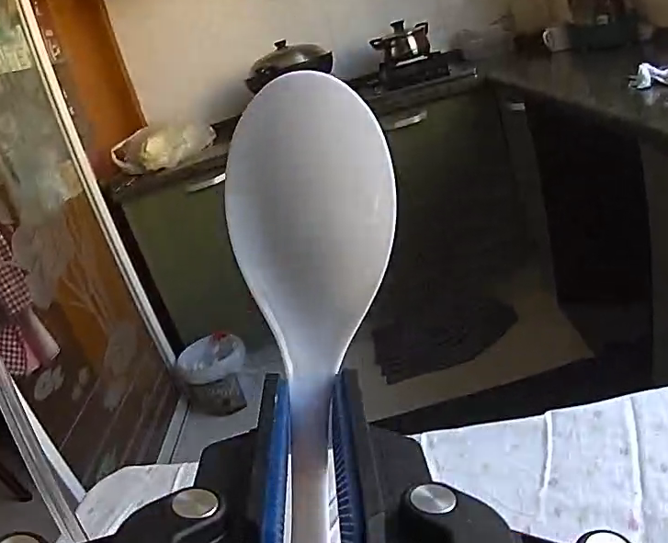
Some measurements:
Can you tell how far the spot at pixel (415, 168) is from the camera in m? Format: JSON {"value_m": 1.78}
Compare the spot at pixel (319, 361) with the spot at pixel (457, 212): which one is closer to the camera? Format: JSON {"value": "spot at pixel (319, 361)"}
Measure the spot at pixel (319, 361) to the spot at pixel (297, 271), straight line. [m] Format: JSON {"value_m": 0.02}
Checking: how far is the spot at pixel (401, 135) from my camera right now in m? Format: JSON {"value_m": 1.73}
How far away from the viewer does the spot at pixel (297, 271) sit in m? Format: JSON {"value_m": 0.12}
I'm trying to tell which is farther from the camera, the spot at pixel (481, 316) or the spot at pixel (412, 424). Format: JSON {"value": "spot at pixel (481, 316)"}
